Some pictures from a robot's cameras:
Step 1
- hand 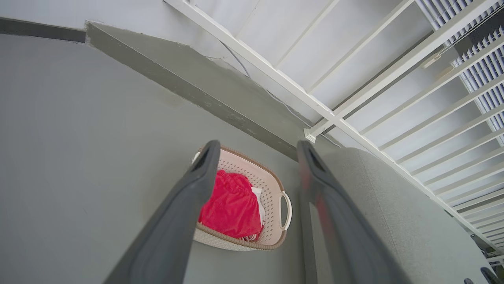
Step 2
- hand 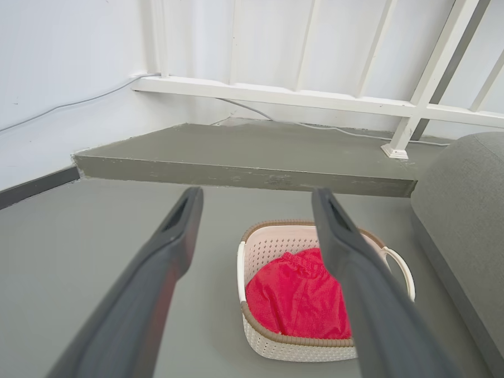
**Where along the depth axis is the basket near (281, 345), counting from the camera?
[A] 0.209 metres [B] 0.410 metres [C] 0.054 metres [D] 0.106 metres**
[B]

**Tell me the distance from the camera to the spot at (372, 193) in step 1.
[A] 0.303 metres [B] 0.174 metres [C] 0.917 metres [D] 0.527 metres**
[D]

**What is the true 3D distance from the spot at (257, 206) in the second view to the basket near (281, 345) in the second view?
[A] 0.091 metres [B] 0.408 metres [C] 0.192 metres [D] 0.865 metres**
[B]

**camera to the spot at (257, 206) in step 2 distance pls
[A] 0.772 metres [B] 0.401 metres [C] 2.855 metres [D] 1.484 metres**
[A]

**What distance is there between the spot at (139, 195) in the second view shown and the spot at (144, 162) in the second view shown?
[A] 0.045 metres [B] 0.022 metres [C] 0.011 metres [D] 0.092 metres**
[D]

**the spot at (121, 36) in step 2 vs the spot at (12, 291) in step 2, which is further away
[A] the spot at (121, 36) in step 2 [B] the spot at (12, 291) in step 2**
[A]

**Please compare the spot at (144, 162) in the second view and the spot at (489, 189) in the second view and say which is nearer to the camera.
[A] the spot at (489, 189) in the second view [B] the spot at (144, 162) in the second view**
[A]

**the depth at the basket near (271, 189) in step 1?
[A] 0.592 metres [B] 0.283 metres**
[A]

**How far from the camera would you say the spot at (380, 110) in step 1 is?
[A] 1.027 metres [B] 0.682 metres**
[A]

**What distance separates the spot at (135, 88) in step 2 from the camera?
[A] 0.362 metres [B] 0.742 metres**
[B]

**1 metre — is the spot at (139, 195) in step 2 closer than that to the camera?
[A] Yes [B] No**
[A]

